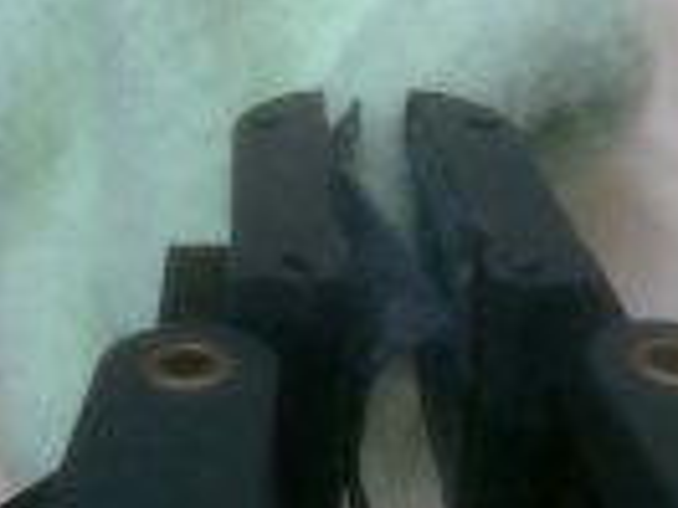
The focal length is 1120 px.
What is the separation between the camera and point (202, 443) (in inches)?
2.49

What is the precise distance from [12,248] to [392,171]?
0.153 ft

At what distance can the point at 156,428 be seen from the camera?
65 mm

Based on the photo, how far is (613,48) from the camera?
0.102m

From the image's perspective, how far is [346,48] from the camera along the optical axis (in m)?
0.113

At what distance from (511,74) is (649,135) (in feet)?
0.141

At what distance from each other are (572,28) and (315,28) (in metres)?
0.029

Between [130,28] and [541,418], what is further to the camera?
[130,28]

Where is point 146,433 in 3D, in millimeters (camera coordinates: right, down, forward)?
(-11, 10, 64)

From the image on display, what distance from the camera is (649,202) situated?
0.438 ft

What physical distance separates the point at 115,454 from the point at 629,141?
0.089 m

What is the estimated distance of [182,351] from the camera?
0.072 meters

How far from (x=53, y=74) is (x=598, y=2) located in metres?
0.059

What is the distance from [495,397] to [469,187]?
0.66 inches

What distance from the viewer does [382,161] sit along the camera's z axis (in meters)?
0.099

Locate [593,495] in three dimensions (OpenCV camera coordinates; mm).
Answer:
(15, 14, 71)

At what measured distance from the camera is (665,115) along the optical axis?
13.7 cm

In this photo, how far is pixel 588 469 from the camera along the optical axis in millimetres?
72

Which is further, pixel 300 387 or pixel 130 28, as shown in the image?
pixel 130 28

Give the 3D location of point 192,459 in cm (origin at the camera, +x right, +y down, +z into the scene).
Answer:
(-0.8, 1.1, 6.2)
